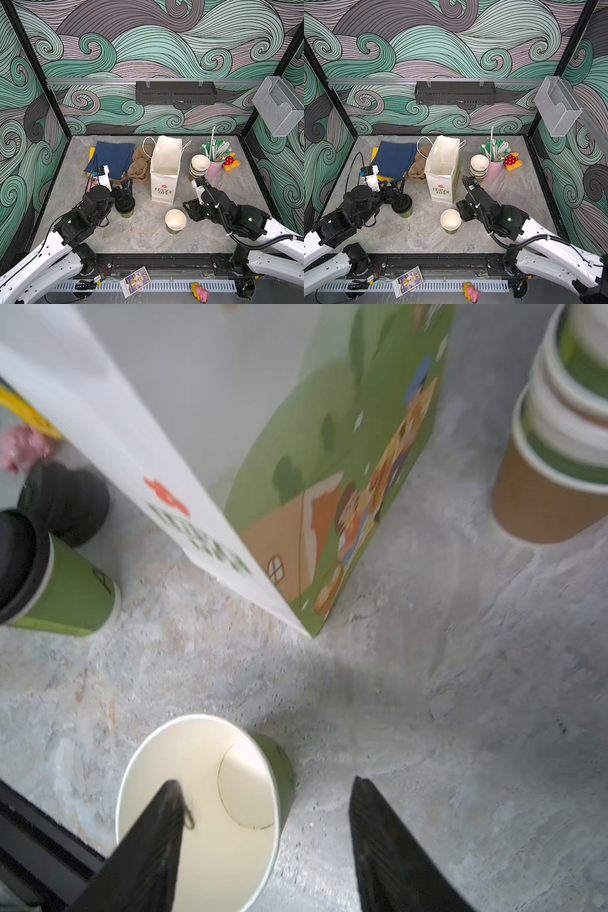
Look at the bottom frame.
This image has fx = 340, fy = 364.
**The black-lidded green paper cup at (28,578), left of the hand or right of it?**
Left

**How far must I push the gripper forward so the fingertips line up with the black-lidded green paper cup at (28,578), in inches?**
6.5 inches

